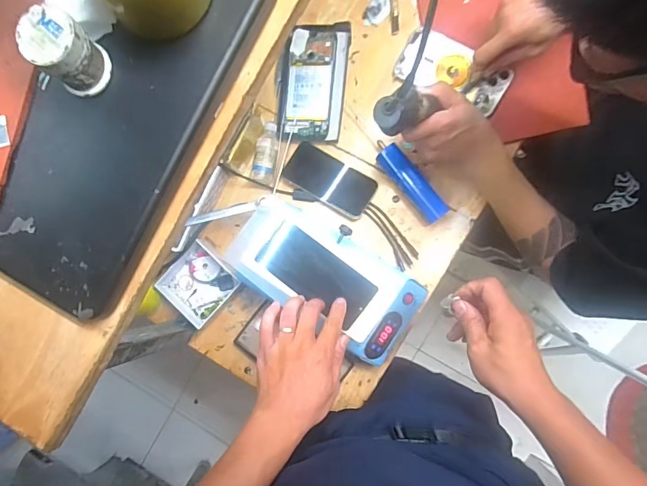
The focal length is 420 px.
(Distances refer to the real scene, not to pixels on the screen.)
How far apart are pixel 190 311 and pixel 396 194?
0.377 metres

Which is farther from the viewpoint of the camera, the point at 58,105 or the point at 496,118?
the point at 496,118

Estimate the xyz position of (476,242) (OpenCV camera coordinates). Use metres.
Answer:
(0.320, 0.004, 0.942)

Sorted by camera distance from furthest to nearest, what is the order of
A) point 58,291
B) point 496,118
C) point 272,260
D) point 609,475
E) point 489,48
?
point 496,118
point 489,48
point 272,260
point 609,475
point 58,291

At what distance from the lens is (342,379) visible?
2.142 ft

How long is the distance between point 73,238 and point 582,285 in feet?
1.995

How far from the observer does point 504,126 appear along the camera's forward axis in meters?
0.738

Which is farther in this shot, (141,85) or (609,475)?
(609,475)

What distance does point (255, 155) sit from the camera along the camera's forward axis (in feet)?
2.212

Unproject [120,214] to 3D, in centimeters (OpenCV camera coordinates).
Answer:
(-13.4, -1.8, 26.8)

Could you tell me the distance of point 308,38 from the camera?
2.242 ft

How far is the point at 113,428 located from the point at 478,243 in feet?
4.238

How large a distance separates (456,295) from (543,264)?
243 millimetres

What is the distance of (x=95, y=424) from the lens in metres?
1.325

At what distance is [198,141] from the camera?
283mm

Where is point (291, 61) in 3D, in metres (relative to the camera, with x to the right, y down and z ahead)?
(-0.053, -0.277, 0.683)

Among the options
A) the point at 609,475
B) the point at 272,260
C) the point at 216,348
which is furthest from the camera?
the point at 216,348

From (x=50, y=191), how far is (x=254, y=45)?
6.55 inches

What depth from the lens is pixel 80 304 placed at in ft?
0.855

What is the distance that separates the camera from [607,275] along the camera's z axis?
1.834ft

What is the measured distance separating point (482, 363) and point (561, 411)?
0.255 ft

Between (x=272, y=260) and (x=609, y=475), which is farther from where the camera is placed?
(x=272, y=260)

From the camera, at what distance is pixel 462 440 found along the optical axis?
483mm
